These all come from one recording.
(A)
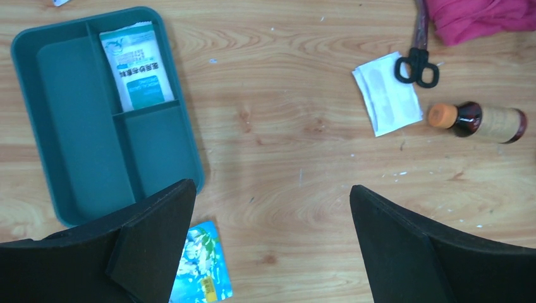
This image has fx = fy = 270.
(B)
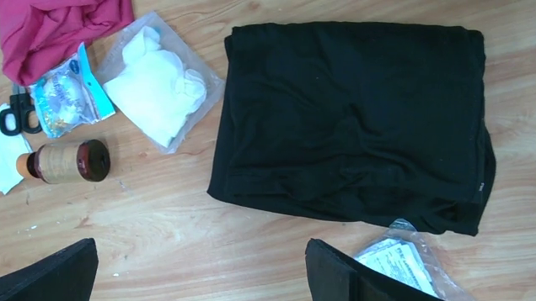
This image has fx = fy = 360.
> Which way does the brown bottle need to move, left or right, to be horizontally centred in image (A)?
Left
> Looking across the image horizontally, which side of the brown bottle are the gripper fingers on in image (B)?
Right
